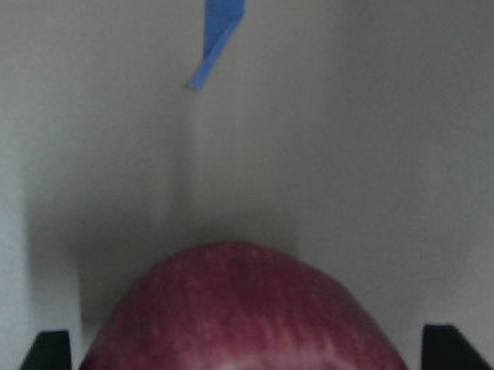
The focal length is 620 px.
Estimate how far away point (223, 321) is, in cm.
11.2
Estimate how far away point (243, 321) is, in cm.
11.2
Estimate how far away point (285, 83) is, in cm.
15.9
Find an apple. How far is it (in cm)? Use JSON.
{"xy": [235, 342], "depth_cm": 10.8}
